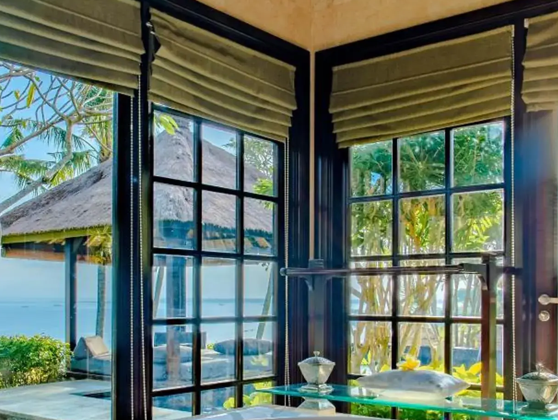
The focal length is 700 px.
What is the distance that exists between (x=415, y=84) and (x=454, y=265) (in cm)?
92

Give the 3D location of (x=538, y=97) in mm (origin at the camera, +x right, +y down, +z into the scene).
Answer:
(1088, -454, 3376)

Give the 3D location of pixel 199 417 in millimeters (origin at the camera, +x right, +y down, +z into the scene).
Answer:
(-297, 782, 2568)

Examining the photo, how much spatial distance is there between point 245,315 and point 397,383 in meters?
0.86

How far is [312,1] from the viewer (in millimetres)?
4043

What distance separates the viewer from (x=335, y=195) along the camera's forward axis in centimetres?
392

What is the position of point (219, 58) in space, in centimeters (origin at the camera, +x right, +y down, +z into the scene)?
(-29, -68, 334)

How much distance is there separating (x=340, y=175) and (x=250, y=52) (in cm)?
83

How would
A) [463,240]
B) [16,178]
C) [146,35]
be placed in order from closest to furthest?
1. [146,35]
2. [463,240]
3. [16,178]

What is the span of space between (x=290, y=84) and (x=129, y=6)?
115 centimetres

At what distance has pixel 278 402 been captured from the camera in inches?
134

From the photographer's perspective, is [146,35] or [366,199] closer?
[146,35]

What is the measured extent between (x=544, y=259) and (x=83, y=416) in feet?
11.8

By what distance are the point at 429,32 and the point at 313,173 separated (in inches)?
34.0

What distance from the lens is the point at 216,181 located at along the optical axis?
3.39 meters

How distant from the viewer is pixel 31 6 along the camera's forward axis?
243 centimetres

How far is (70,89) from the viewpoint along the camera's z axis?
556 centimetres

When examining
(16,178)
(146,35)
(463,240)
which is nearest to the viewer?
(146,35)

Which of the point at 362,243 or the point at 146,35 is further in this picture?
the point at 362,243

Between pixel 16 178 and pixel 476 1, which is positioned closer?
pixel 476 1

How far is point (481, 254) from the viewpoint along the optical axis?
3497 mm

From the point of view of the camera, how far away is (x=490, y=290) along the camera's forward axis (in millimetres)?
3048

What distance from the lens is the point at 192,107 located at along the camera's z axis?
126 inches
